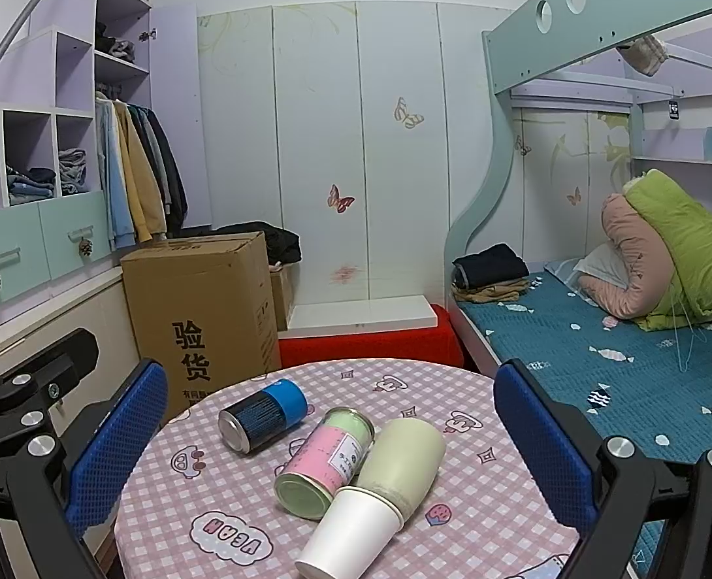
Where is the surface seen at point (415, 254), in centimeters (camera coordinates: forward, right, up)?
(189.1, 28.3, 16.2)

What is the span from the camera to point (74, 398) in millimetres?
873

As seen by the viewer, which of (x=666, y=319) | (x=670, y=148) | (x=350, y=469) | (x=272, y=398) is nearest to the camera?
(x=350, y=469)

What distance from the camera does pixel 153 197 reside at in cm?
135.1

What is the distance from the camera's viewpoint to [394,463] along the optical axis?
14.53 inches

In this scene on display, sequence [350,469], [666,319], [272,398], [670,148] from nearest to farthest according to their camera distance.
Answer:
[350,469] → [272,398] → [666,319] → [670,148]

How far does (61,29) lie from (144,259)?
2.772ft

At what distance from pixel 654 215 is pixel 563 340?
623 mm

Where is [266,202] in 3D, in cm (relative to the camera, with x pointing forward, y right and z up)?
(178.5, -41.0, 39.6)

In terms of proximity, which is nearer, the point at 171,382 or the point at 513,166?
the point at 171,382

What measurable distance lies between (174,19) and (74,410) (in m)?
1.680

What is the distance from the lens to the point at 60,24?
3.200 ft

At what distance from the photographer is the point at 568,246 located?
6.186 feet

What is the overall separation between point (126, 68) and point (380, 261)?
146.3cm

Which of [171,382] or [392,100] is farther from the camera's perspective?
[392,100]

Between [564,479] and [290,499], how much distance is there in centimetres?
36.2

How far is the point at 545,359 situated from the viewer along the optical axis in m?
1.163

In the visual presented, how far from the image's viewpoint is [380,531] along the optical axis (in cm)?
30.9

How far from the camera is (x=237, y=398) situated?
611 millimetres

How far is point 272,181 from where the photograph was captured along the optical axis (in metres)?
1.760

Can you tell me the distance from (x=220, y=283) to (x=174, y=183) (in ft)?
2.312

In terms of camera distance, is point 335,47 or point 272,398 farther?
point 335,47

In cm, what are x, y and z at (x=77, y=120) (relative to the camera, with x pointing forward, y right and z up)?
(106.3, -96.4, 56.5)
